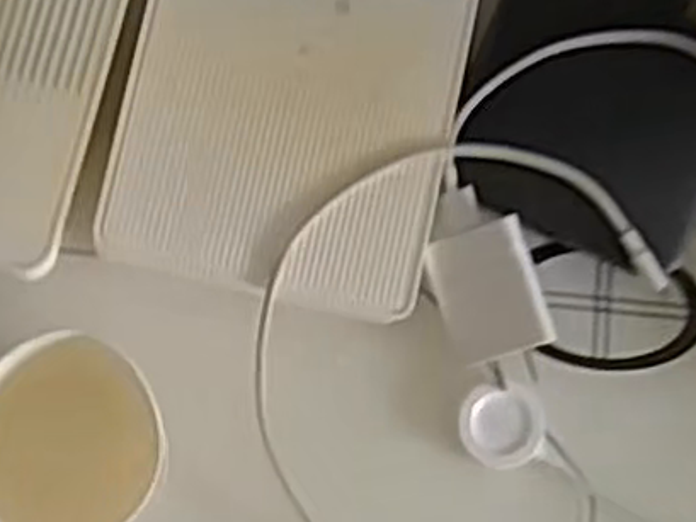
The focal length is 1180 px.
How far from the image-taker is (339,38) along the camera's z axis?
1.566 feet

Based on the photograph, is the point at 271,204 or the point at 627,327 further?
the point at 627,327

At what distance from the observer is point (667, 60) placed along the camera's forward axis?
539 mm

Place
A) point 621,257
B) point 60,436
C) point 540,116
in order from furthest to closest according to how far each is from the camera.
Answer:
point 540,116
point 621,257
point 60,436

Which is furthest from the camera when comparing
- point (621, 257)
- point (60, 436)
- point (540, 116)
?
point (540, 116)

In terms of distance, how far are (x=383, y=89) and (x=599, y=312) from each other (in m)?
0.138

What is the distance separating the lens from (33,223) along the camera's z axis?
1.431 feet

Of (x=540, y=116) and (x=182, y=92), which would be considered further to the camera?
(x=540, y=116)

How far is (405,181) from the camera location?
477mm

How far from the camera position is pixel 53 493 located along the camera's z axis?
1.474 feet

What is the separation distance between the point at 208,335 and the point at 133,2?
0.135m

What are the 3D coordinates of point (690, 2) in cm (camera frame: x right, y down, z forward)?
(14.5, -11.1, 52.6)

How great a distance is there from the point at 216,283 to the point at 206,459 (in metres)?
0.071

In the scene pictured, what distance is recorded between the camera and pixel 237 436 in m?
0.467

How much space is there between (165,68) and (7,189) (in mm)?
82

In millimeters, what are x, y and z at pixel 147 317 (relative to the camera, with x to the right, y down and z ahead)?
(-80, 22, 463)

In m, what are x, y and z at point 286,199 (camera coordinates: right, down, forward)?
(-0.025, -0.024, 0.471)

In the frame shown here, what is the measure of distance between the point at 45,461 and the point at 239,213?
12.4 centimetres

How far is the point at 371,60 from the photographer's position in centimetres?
47.7

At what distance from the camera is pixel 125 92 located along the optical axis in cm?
46.5

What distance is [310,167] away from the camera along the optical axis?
474 millimetres

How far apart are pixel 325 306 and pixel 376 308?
2.1 cm
